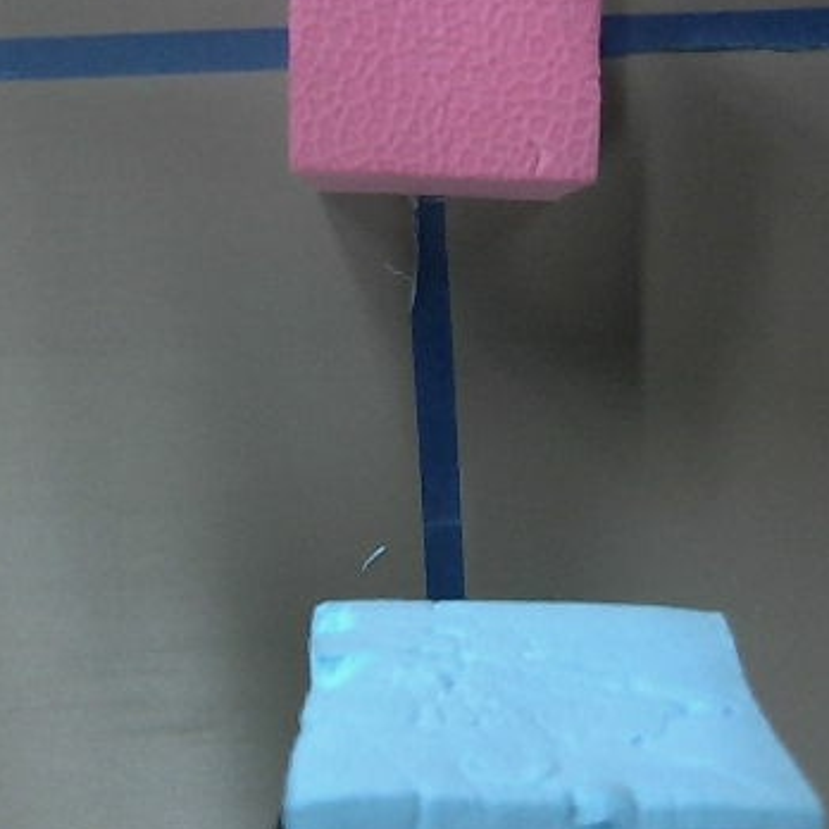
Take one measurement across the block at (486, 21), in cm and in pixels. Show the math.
Physical size ≈ 5.7 cm
Endpoints: (290, 14), (599, 26)
Size in the image = √((599 − 290)² + (26 − 14)²) = 309 px
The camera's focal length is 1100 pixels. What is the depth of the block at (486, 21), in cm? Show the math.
Distance from the camera = focal length × physical size ÷ size in the image = 1100 × 5.7 ÷ 309 = 20.3 cm
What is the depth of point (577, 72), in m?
0.207
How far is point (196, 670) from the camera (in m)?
0.282
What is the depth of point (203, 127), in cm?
26.5
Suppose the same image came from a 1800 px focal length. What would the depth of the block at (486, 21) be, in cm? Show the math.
Distance from the camera = focal length × physical size ÷ size in the image = 1800 × 5.7 ÷ 309 = 33.2 cm
